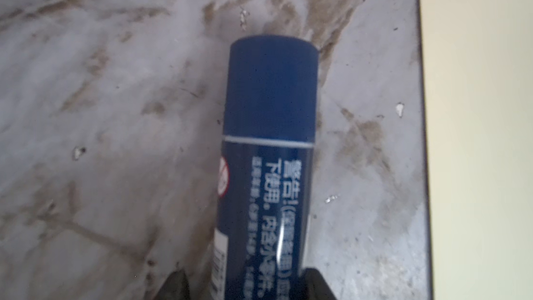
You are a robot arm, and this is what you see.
Along the gripper's own axes, the small blue cap is offset from the fingertips by 0.8 cm to the right, 5.6 cm up and 1.3 cm forward.
To line the gripper up with the blue-capped glue stick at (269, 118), it should move 0.7 cm to the right and 5.0 cm up.
Measured along the approach axis, the fingertips are short of the blue-capped glue stick by 0.8 cm.
